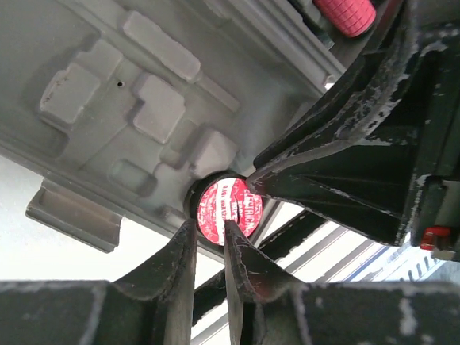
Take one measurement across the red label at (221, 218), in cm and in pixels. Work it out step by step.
Real span ≈ 3.7 cm
Edges: (205, 236), (249, 190)
Apparent span = √((249 − 205)² + (236 − 190)²) = 64 px
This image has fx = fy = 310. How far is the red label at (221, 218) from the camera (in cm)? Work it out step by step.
Distance from the camera = focal length × real span ÷ apparent span = 310 × 3.7 ÷ 64 = 17.9 cm
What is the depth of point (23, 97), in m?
0.14
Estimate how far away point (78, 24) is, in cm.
14.6
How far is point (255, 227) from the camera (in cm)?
18.9
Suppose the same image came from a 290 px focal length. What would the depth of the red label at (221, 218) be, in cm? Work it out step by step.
Distance from the camera = focal length × real span ÷ apparent span = 290 × 3.7 ÷ 64 = 16.8 cm
